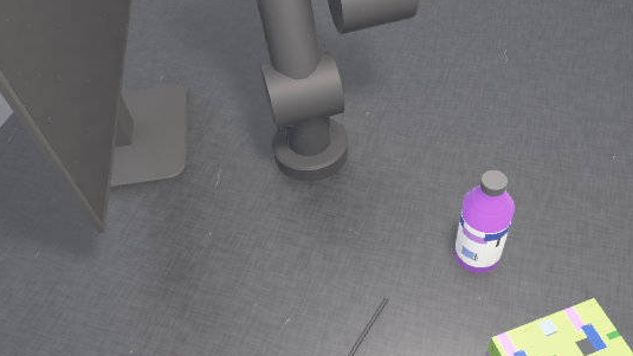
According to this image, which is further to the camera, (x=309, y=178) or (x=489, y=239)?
(x=309, y=178)

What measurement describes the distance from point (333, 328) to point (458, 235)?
0.678ft

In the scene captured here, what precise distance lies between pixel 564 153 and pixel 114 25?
748 mm

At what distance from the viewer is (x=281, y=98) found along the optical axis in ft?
2.673

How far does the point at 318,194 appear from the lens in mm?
916

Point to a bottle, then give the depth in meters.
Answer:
[484, 224], 0.717 meters

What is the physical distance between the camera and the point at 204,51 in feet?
3.799

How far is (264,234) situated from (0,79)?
412 millimetres

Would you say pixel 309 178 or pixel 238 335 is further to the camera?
pixel 309 178

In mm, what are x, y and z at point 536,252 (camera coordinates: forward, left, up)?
(817, -307, -104)

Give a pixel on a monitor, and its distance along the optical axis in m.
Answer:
(71, 52), 0.777 m

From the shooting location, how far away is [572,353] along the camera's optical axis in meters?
0.647

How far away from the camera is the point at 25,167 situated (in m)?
1.008

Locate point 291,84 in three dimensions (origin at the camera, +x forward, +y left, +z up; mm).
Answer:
(815, 33, 127)

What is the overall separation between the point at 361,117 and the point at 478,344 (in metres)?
0.433

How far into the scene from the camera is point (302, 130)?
0.876 m

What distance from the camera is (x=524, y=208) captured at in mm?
864

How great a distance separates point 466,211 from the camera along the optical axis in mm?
730
